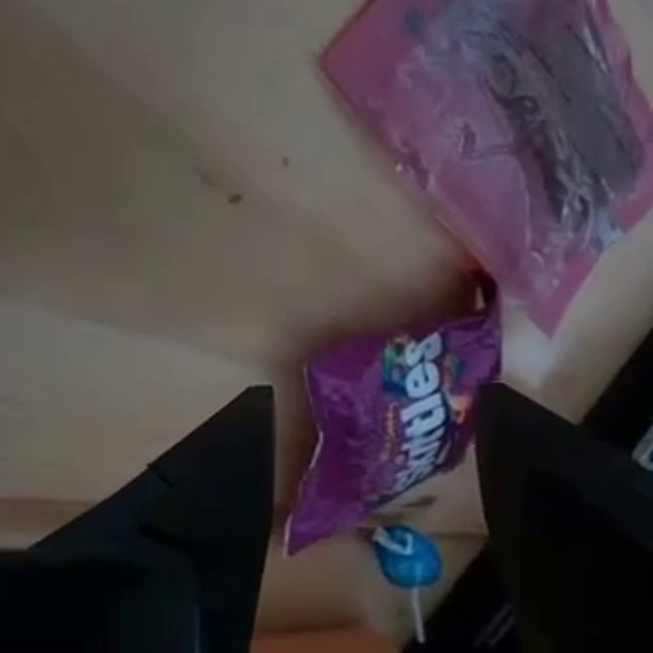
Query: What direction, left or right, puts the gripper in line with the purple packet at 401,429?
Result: Right
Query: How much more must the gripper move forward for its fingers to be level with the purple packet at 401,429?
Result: ~5.2cm
